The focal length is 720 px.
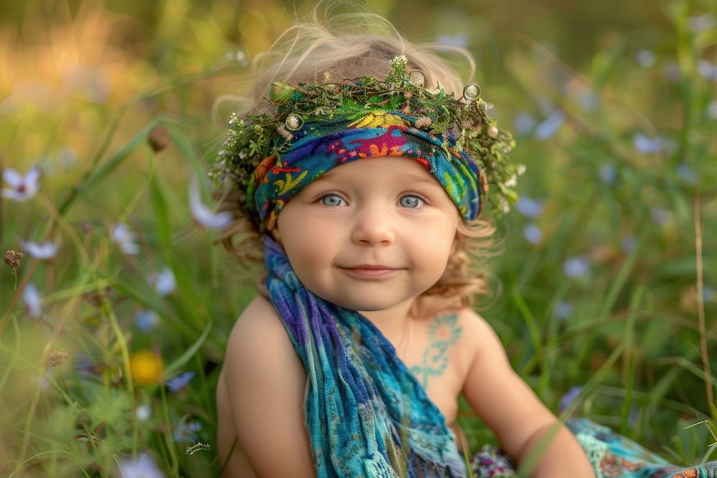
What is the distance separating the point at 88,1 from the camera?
235 inches

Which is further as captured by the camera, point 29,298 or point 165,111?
point 165,111

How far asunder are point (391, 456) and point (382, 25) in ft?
3.68

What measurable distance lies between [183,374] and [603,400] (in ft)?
4.75

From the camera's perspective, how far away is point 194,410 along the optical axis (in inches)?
83.0

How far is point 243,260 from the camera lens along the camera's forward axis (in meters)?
2.04

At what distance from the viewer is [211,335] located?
2.37 meters

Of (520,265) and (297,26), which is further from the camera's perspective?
(520,265)

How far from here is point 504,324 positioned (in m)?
2.68

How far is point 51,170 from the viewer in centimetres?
290

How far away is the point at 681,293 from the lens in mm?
2844

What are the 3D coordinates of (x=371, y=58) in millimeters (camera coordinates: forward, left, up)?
(1765, -33, 445)

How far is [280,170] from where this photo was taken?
1.67 meters

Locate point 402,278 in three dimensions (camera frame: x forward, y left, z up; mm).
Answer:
(1670, -103, -92)

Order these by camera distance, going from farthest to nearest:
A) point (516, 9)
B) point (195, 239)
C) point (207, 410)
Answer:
point (516, 9) > point (195, 239) > point (207, 410)

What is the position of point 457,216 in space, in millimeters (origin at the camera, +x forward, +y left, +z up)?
(1793, -249, 57)

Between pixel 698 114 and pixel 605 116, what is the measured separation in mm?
437

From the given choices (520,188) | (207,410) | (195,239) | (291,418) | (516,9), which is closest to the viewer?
(291,418)

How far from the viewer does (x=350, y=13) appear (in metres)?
1.96

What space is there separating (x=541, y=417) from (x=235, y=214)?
1.00m

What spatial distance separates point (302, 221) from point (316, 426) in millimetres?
463

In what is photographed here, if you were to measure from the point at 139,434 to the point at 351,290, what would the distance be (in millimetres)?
664

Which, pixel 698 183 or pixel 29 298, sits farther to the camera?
pixel 698 183
